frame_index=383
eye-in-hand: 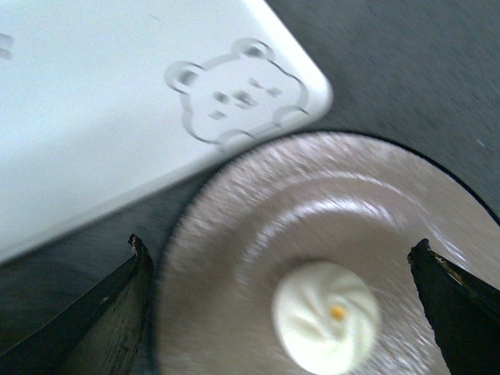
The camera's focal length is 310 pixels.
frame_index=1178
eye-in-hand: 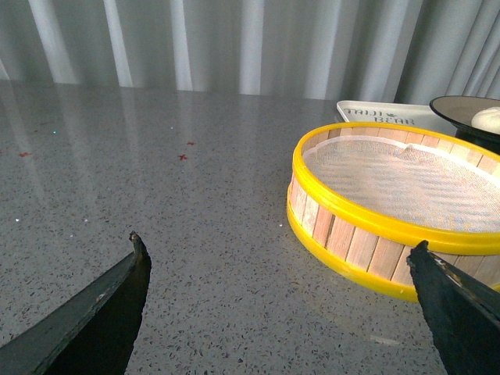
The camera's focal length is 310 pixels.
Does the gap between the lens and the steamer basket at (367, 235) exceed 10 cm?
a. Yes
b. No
a. Yes
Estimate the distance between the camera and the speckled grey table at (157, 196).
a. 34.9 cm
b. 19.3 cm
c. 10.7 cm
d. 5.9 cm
a. 34.9 cm
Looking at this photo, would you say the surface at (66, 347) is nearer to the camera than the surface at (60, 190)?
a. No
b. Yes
b. Yes
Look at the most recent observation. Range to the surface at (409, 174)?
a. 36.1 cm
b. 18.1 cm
a. 36.1 cm
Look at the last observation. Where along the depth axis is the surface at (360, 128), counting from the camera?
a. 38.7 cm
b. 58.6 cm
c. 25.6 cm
a. 38.7 cm
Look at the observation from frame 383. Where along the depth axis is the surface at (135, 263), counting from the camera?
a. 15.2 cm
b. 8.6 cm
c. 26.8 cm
b. 8.6 cm
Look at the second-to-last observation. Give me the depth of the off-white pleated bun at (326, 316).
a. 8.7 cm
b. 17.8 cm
b. 17.8 cm
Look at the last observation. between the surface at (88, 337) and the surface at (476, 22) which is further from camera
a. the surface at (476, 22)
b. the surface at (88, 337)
a. the surface at (476, 22)
